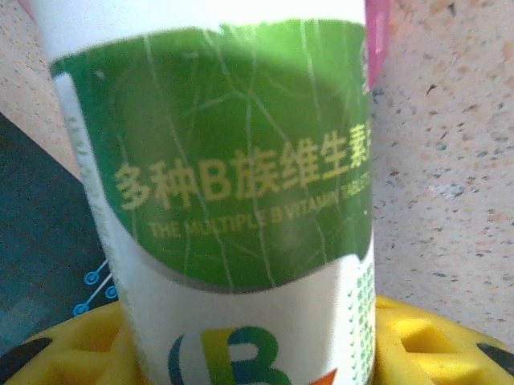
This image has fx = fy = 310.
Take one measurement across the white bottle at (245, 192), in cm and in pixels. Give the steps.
True span ≈ 4.6 cm
Opposite edges: (86, 192), (371, 192)
Span in the image = 371 - 86 = 285 px
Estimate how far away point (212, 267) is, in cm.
4.4
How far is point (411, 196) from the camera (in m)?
0.126
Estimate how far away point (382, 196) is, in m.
0.134
